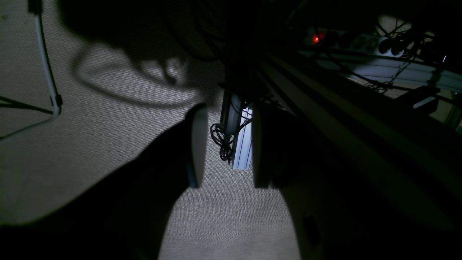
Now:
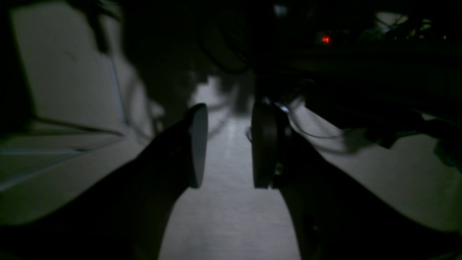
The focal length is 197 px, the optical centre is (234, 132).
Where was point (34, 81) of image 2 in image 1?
out of view
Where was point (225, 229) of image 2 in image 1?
[177, 221]
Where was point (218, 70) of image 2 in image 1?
[179, 51]
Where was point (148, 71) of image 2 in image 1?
[87, 37]
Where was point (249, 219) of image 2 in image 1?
[204, 214]
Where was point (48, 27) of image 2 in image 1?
out of view
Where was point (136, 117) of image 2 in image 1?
[73, 95]
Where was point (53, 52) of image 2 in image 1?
out of view
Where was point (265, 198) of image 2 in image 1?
[222, 196]
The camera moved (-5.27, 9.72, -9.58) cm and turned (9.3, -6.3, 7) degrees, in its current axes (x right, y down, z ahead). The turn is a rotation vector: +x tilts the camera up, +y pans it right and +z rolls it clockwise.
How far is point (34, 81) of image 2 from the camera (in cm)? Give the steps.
Match in image 1: out of view, so can't triangulate
Estimated depth ≈ 69.3 cm
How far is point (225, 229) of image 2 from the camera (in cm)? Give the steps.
Match in image 1: (177, 221)
Lens distortion: small
With the camera's turn undone = (177, 221) rotated by (-9.3, 6.3, -7) degrees = (210, 266)
Disparity in y = 266 - 229 = 37 px
Pixels from centre = 266 - 132 = 134 px
Depth = (focal length * move down - pixels from centre * move ahead) / disparity = (197 * 9.72 - 134 * (-9.58)) / 37 = (1914.84 - (-1283.72)) / 37 = 3198.56 / 37 = 86.4 cm
